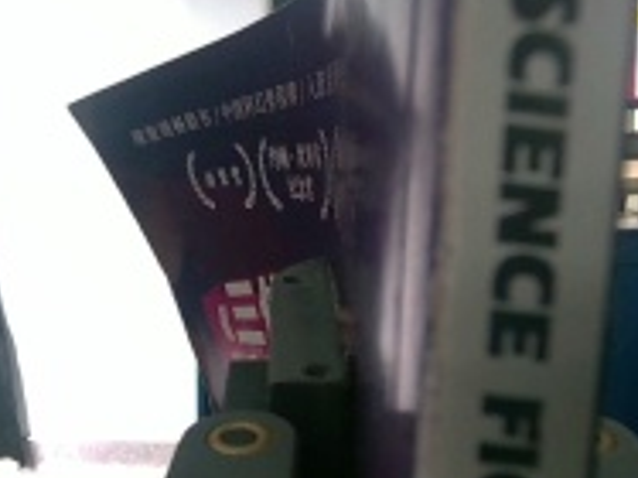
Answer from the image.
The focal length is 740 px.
Question: What distance separates point (25, 138) from the camera?
Answer: 1.75 m

Question: Where in the image do you see a book, and how far from the camera (in metres)?
Answer: (469, 380), 0.05 m

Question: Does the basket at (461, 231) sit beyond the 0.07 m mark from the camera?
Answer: Not found

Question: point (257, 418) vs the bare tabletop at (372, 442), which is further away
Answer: Not in frame

